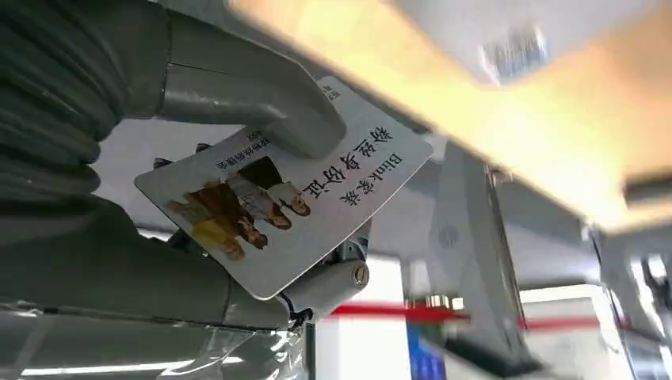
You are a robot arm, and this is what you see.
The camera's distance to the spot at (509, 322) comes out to 1.30 m.
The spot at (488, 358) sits 1.21 m from the camera.
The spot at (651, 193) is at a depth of 0.35 m.
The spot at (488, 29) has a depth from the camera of 0.14 m.
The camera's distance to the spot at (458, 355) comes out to 1.26 m.
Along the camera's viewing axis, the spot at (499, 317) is 1.29 m out.
